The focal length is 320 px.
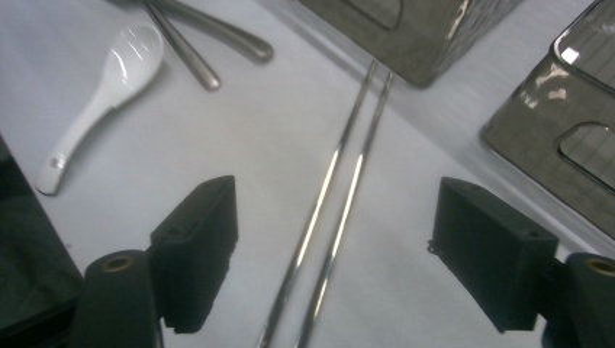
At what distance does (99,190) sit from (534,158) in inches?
10.65

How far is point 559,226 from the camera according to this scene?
0.615ft

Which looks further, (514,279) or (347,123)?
(347,123)

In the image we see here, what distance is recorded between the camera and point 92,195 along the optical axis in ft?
0.660

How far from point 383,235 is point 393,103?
0.095 meters

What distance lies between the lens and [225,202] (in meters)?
0.088

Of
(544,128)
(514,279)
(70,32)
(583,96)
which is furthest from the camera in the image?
(70,32)

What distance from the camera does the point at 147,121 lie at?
22.2cm

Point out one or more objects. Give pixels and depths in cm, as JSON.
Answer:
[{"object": "chopsticks", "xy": [354, 184], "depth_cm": 20.1}]

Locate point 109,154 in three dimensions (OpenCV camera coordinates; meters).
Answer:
(-0.134, -0.013, 0.212)

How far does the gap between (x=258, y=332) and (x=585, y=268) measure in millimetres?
150

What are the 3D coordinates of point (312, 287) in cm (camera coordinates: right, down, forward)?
(0.3, 6.4, 17.7)

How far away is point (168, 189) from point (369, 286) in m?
0.137

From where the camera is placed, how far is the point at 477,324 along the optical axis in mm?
168

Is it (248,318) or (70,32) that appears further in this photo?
(70,32)

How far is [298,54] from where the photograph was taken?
0.796 ft

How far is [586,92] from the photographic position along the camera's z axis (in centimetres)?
13.9

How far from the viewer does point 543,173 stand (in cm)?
18.8
